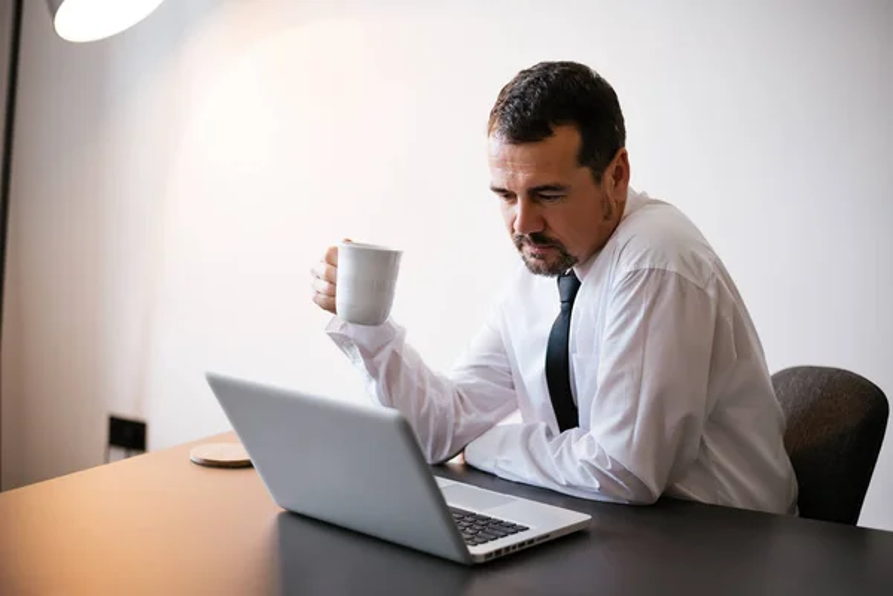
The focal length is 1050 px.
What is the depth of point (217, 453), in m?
1.460
